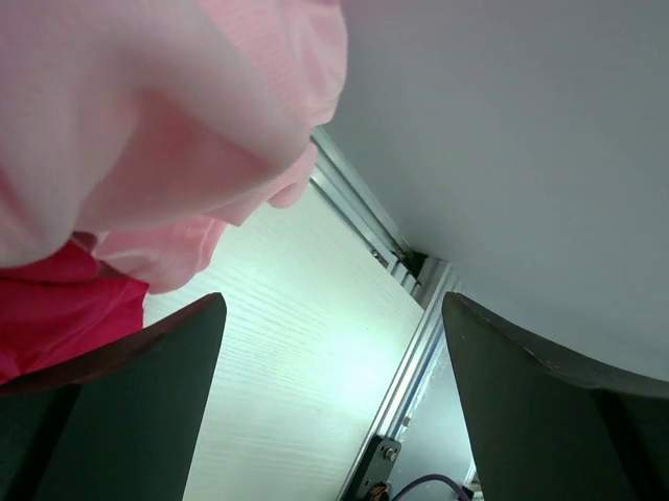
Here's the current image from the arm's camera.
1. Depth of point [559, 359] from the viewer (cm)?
Looks like 8.7 centimeters.
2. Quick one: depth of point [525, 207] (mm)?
287 millimeters.
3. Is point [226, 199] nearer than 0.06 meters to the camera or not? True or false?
false
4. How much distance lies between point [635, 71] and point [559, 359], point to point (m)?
About 0.140 meters, straight-line.
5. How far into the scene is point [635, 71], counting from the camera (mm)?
Its depth is about 160 millimeters.
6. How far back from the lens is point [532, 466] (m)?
Approximately 0.084 meters.
